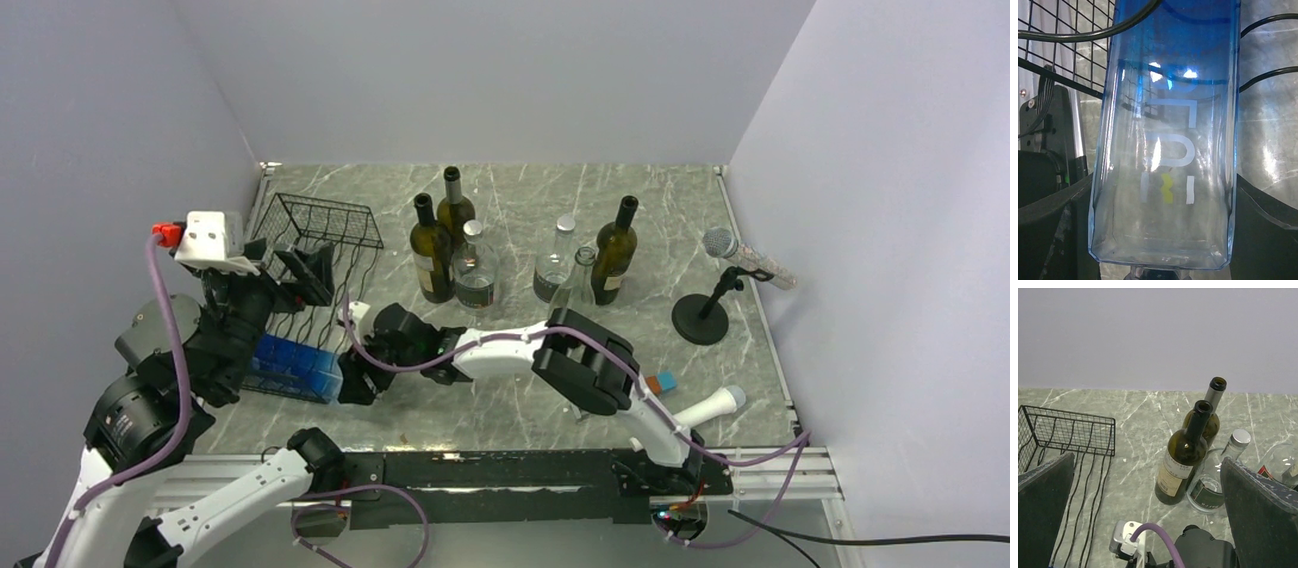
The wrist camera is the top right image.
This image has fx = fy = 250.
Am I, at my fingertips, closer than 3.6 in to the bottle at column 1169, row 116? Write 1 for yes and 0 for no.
1
